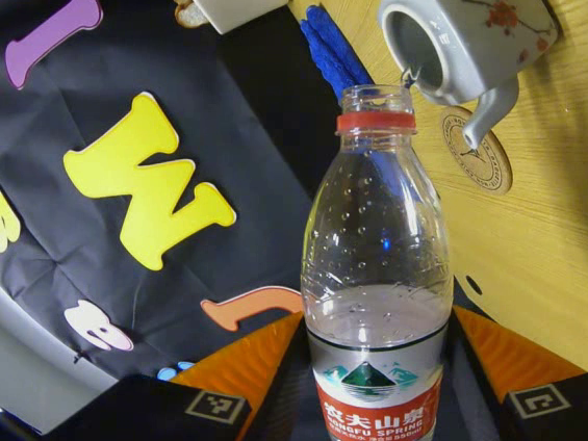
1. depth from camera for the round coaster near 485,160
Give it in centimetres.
Roughly 21.5 centimetres.
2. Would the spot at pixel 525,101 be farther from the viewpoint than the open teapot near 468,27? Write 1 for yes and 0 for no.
1
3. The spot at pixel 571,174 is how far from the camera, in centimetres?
12.7 centimetres from the camera.
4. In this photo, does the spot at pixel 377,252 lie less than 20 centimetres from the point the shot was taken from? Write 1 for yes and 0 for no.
1
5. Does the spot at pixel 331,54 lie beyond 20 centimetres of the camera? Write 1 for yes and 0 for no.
1
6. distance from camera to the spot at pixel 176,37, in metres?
Estimated at 0.526 metres.
